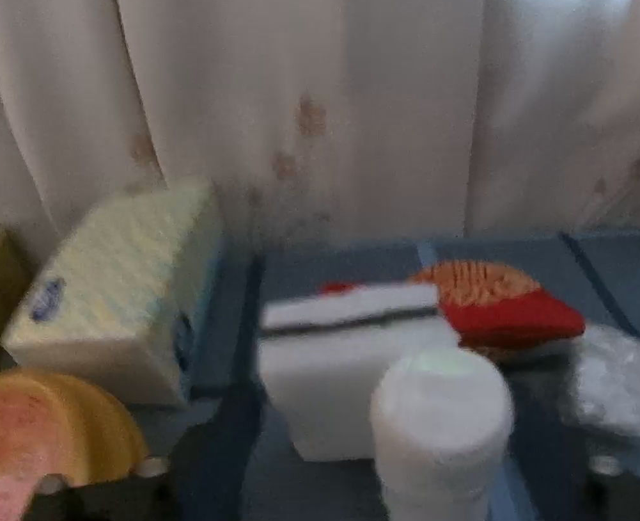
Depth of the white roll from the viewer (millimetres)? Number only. 69
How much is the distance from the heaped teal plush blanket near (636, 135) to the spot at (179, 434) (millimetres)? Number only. can't see any heaped teal plush blanket
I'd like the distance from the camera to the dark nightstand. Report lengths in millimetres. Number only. not in view
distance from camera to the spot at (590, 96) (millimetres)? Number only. 180
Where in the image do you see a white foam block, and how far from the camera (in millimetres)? (321, 386), 107 millimeters
